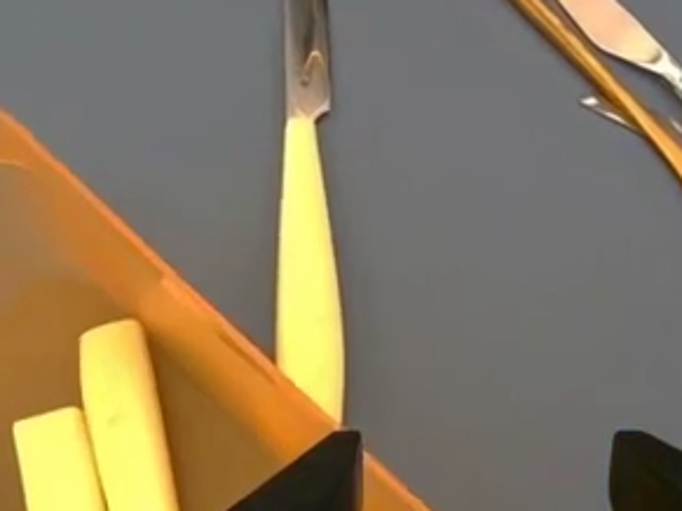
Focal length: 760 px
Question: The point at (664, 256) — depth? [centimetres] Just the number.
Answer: 24.4

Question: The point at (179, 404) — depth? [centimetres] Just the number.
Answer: 22.4

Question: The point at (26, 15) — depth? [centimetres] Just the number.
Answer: 29.7

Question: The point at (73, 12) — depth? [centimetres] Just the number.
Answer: 29.7

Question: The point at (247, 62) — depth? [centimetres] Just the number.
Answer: 28.6

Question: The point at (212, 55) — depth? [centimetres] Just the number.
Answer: 28.7

